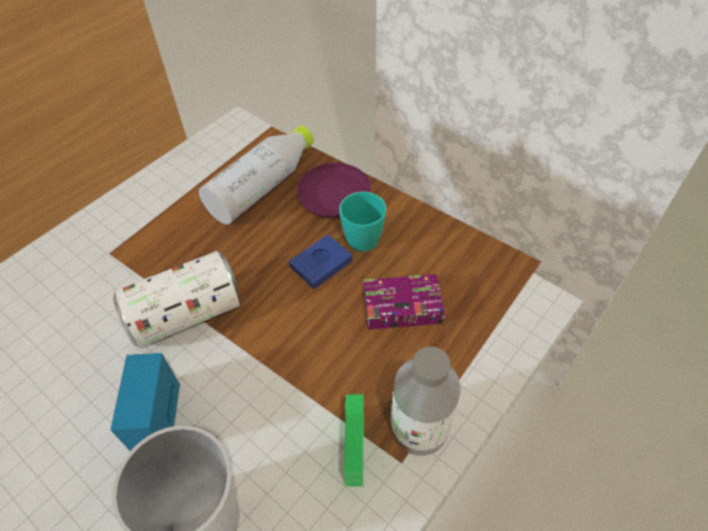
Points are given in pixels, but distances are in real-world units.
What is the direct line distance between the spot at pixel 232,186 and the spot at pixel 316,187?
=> 119 mm
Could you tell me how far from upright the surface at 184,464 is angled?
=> 7°
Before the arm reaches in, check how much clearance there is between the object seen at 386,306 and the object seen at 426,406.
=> 87 mm
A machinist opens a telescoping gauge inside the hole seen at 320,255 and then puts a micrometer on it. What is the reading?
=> 23 mm
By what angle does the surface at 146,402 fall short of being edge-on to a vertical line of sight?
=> 90°
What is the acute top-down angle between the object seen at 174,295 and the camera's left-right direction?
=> 28°
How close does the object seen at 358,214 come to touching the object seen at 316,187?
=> 15 mm
